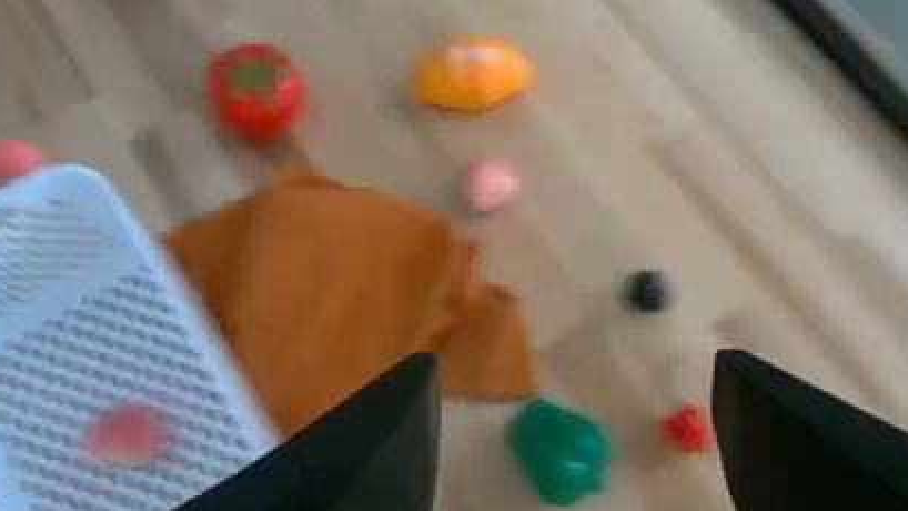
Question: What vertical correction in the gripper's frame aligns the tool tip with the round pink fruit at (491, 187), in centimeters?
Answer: 5.4 down

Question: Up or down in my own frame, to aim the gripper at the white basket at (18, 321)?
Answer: down

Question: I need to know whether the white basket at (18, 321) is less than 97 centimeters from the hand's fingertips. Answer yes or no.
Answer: yes

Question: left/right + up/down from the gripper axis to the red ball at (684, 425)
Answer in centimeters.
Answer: 7.8 right and 16.4 down

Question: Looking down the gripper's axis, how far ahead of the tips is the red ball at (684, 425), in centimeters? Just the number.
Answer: 23.3

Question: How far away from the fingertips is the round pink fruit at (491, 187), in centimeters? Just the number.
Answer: 31.5

